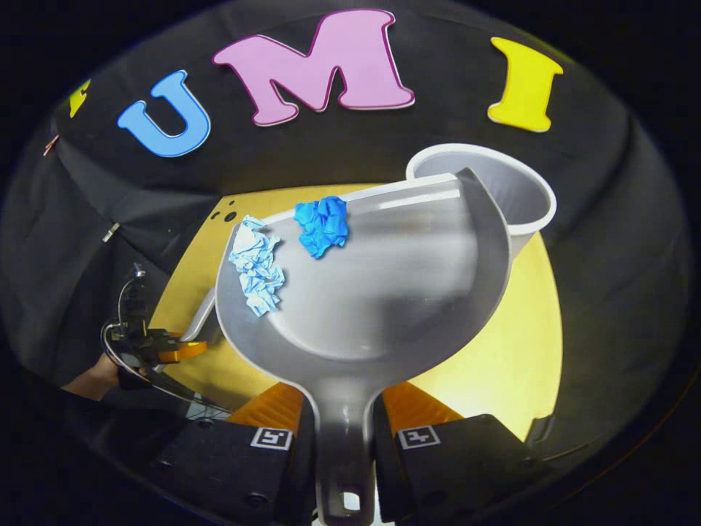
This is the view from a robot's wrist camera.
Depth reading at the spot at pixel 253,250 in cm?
Roughly 18.2 centimetres.
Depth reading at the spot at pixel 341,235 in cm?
Roughly 17.4 centimetres.
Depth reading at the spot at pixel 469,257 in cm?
Roughly 14.3 centimetres.
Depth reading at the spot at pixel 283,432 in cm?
Roughly 6.0 centimetres.
